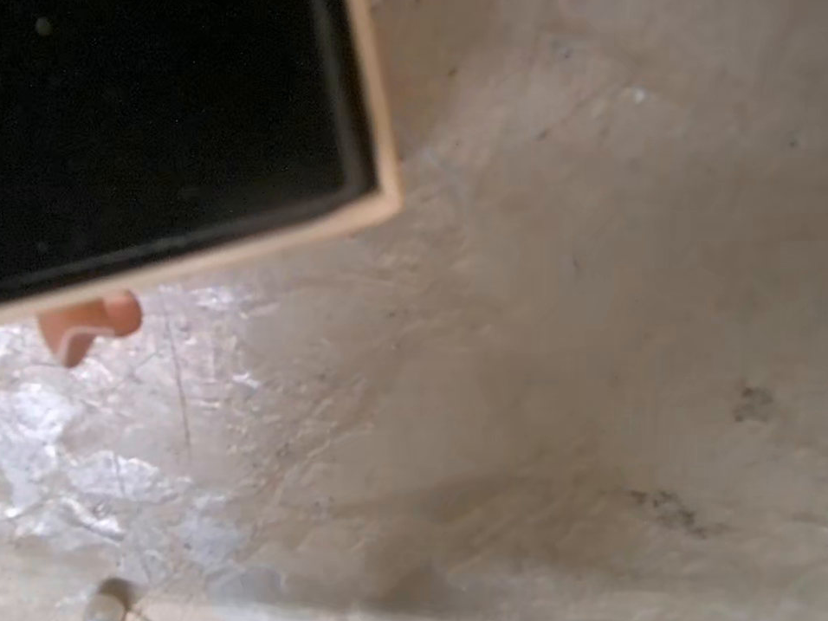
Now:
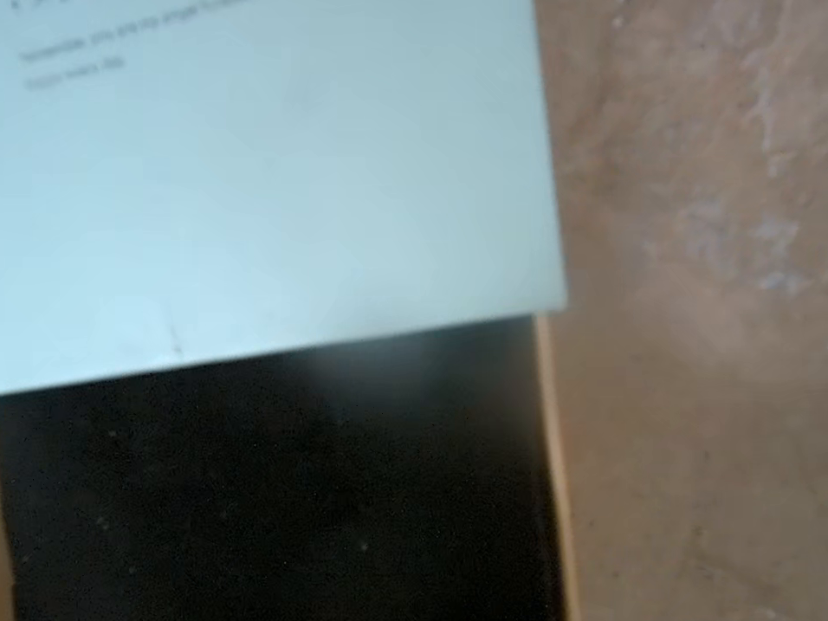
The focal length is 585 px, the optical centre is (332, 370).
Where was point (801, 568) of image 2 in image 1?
[679, 21]
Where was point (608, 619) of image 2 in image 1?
[445, 141]
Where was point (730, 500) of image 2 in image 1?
out of view
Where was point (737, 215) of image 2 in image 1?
out of view
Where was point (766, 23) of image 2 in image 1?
out of view
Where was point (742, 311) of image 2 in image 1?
out of view
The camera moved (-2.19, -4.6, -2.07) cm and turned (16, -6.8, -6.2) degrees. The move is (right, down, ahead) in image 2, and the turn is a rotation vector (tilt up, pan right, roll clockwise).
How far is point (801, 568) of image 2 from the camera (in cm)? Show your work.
Same point in image 1: (679, 21)
Lens distortion: small, but non-square pixels can throw off triangulation
Depth by eye ≈ 9.8 cm
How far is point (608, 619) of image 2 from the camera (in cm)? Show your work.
Same point in image 1: (445, 141)
Lens distortion: small, but non-square pixels can throw off triangulation
Depth by eye ≈ 10.5 cm
